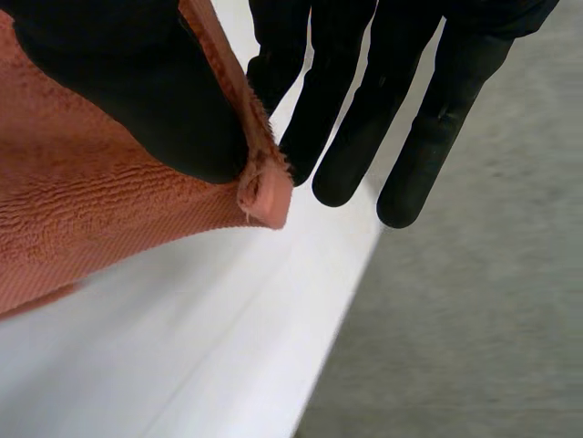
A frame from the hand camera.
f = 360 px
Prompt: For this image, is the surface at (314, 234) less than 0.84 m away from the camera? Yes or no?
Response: Yes

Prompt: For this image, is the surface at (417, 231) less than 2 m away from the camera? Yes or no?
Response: Yes

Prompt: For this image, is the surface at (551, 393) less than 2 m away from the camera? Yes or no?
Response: Yes

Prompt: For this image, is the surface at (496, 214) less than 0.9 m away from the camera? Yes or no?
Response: Yes

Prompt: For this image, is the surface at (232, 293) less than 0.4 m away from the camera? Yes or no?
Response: Yes

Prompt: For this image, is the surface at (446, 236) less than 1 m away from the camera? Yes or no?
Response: Yes

